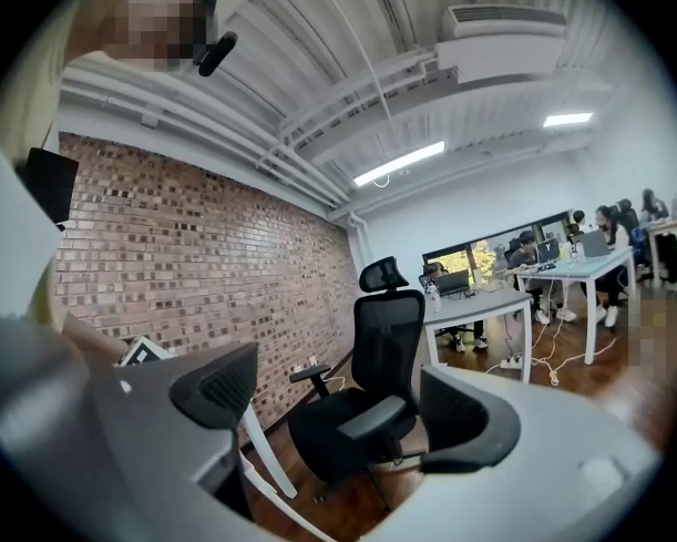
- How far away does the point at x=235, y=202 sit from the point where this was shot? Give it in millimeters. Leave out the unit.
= 1335
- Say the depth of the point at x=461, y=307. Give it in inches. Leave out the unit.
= 41.9
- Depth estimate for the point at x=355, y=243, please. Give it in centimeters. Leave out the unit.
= 354.3
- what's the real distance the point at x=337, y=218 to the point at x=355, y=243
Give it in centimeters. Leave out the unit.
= 77.2
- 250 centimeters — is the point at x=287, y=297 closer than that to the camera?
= Yes
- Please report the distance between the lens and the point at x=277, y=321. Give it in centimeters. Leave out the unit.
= 146.6
